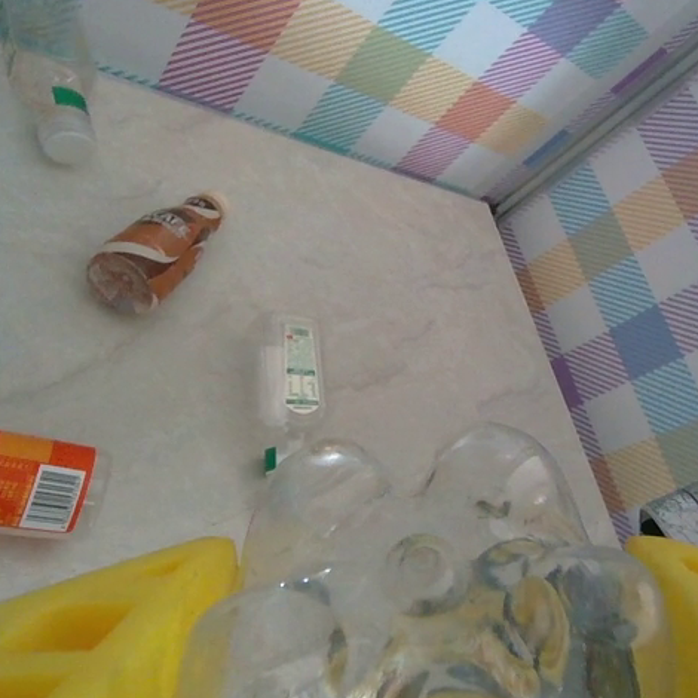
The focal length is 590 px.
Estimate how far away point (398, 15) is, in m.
0.643
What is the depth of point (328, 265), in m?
0.666
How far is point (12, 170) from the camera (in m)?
0.465
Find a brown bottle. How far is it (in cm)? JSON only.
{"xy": [146, 260], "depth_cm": 43.9}
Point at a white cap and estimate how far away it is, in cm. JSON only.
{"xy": [64, 129], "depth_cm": 46.5}
